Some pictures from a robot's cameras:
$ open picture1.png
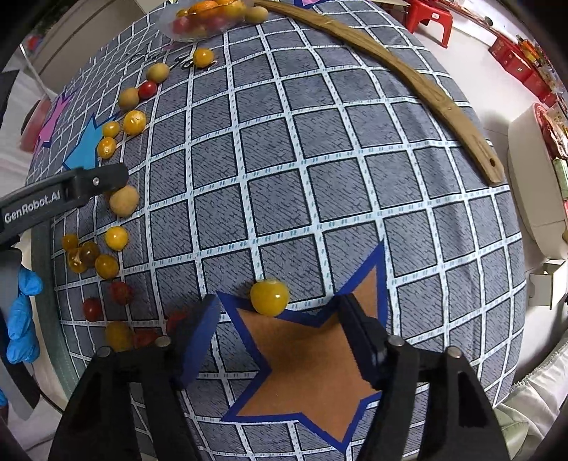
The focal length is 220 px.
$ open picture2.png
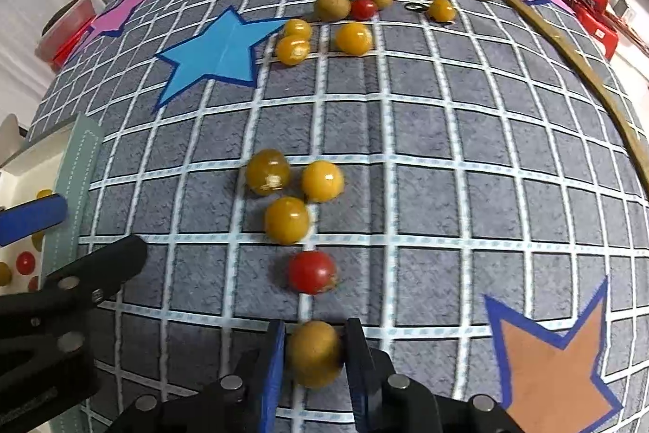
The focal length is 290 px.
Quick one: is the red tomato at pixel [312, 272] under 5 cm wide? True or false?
true
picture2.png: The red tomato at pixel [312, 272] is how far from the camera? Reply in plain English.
Depth: 11.6 cm.
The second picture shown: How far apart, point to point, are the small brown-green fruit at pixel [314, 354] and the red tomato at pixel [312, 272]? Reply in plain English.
3.3 cm
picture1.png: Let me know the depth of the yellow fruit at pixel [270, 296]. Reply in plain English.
I'd say 11.3 cm.
